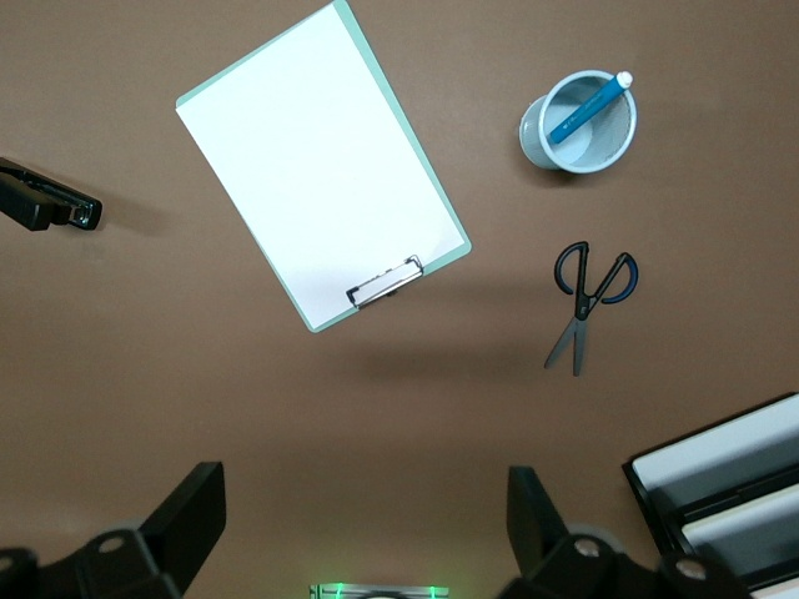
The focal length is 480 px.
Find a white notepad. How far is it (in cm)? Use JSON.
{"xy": [301, 127], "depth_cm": 54.3}
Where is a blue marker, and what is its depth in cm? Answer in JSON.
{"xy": [619, 84], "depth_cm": 42.1}
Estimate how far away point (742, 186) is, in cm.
54.2
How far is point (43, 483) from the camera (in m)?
0.656
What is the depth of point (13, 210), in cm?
49.6
